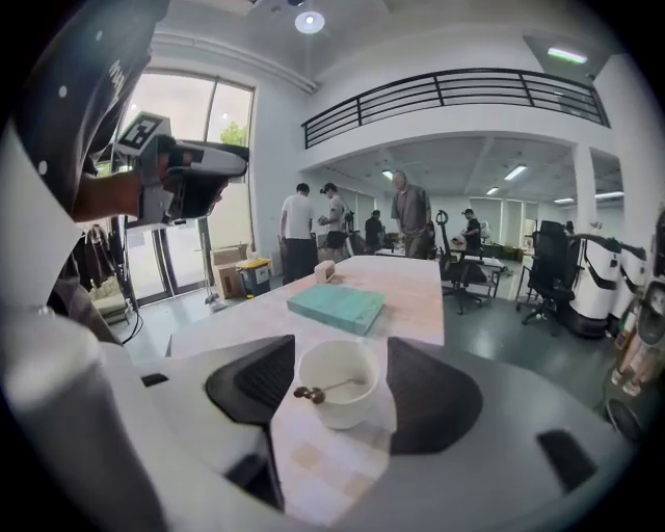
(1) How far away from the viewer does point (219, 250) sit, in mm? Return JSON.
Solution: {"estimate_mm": 2254}
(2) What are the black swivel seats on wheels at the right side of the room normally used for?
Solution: Sitting at a desk
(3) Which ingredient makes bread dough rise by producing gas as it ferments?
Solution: Yeast
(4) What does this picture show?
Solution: A gripper with black fingers holds a white cup over a table with a flat teal object on it, while several people stand in a bright, high-ceilinged workspace behind.
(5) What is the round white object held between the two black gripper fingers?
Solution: It is a white cup.
